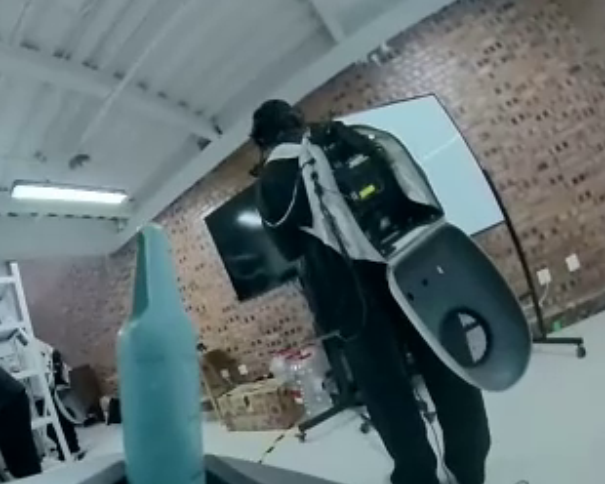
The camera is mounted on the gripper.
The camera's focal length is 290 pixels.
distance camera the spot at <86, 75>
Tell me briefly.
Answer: Relative to the camera, the spot at <86, 75> sits at a depth of 5.3 ft.
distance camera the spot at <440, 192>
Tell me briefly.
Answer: Relative to the camera, the spot at <440, 192> sits at a depth of 5.9 ft.
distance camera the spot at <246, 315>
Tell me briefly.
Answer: Relative to the camera, the spot at <246, 315> sits at a depth of 9.3 ft.
